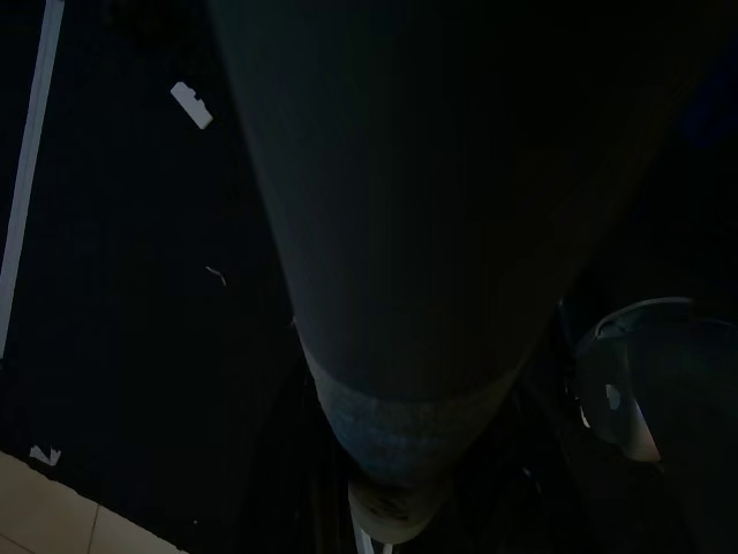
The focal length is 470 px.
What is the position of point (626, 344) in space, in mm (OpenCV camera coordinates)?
(159, 42, 294)

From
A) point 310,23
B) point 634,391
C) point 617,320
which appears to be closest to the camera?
point 310,23

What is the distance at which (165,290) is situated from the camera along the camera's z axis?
630 mm

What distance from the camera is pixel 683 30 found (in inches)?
1.56

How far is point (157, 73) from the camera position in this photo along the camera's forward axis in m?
0.596

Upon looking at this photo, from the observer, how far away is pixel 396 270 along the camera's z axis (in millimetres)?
51

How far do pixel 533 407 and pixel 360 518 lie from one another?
3.7cm

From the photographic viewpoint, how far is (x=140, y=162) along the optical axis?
0.619m

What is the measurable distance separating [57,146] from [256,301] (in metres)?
0.371

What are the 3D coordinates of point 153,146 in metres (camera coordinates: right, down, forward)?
(-0.286, -0.171, 0.611)

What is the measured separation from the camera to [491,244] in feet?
0.162

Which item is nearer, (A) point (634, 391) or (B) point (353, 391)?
(B) point (353, 391)

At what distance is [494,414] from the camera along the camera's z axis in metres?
0.068

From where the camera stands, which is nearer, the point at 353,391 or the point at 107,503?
the point at 353,391

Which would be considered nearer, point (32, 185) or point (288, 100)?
point (288, 100)

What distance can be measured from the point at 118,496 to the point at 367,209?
0.814 m

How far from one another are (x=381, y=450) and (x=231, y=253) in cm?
56.6

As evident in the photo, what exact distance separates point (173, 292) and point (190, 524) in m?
0.326

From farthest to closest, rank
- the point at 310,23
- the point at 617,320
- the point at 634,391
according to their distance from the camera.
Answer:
1. the point at 617,320
2. the point at 634,391
3. the point at 310,23

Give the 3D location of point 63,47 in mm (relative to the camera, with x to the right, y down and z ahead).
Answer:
(-418, -309, 632)

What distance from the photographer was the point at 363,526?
0.277 feet

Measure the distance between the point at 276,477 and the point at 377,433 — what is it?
0.015 m

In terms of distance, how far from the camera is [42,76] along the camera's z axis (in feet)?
2.124
